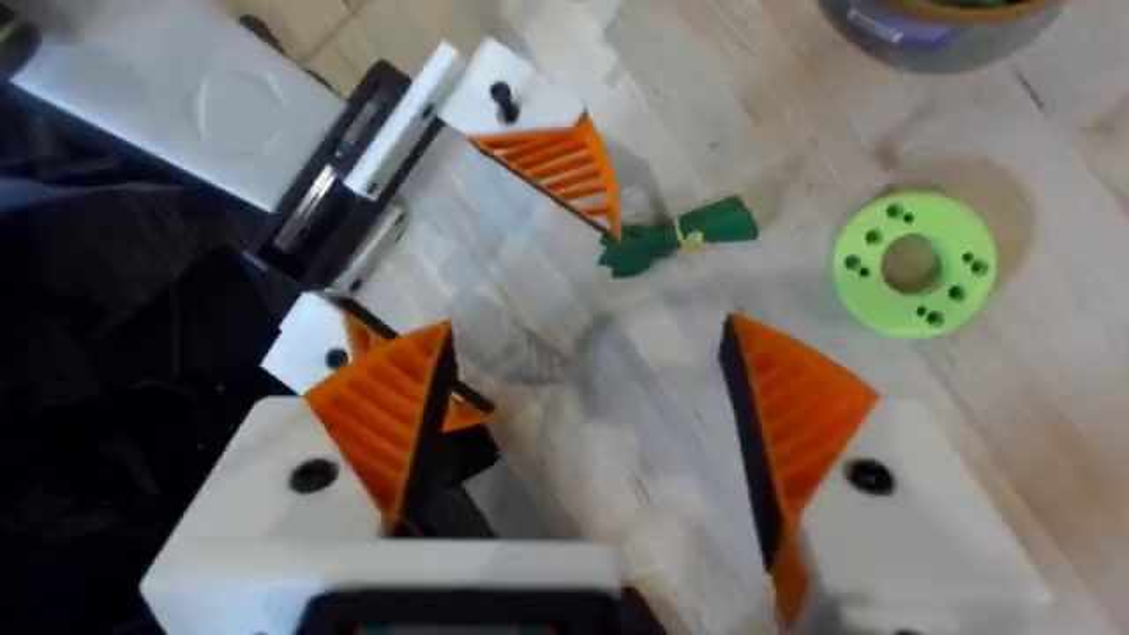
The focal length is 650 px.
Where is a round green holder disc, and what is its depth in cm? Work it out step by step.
Location: (914, 316)
Edges: (913, 193), (913, 337)
Apparent size = 337 - 193 = 144 px
Physical size ≈ 8.7 cm
Depth = focal length · physical size / apparent size = 650 · 8.7 / 144 = 39.3 cm
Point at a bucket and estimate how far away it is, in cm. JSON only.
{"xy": [927, 36], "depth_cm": 34.7}
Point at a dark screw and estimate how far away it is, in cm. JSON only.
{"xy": [500, 89], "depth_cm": 26.7}
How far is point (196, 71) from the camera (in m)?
0.22
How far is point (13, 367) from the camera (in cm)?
192.2
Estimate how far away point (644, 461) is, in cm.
44.9
